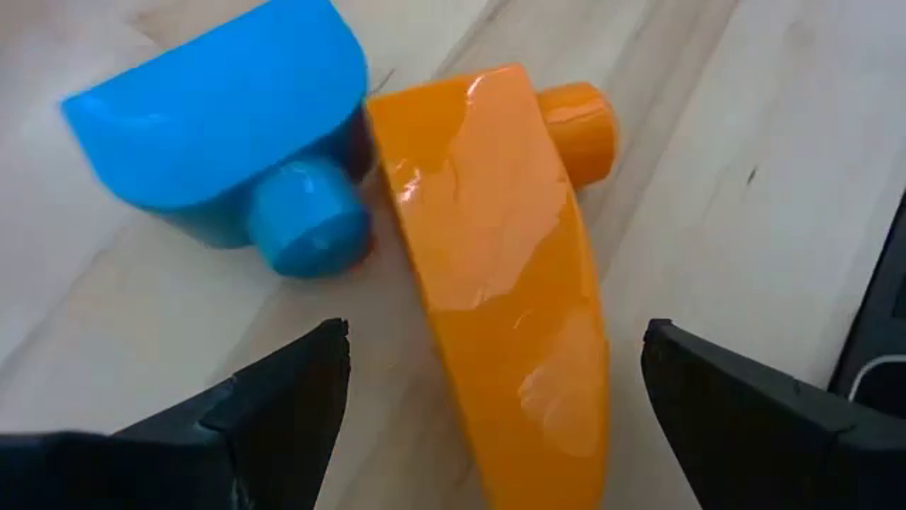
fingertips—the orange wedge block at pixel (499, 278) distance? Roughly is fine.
About 23 mm from the orange wedge block at pixel (499, 278).
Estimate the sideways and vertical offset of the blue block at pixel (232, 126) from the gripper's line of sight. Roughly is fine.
Move 58 mm to the left and 49 mm up to align with the blue block at pixel (232, 126).
